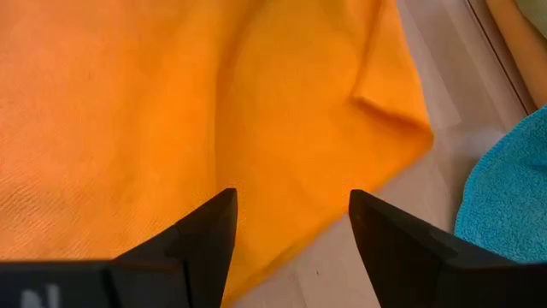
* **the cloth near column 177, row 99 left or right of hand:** Left
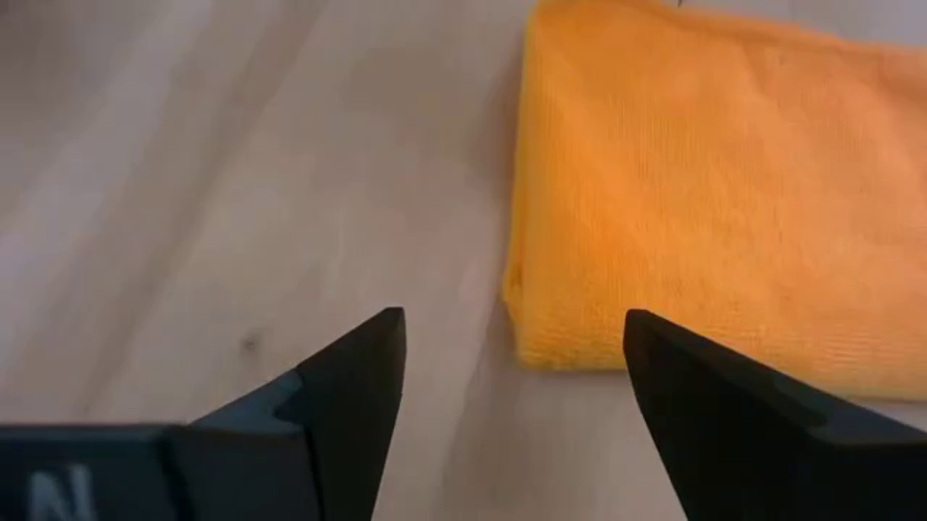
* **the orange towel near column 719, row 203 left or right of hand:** Right
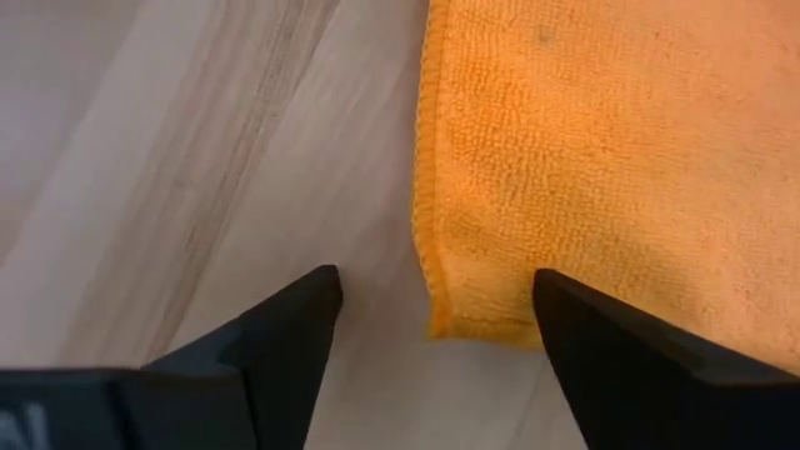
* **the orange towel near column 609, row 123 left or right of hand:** Right
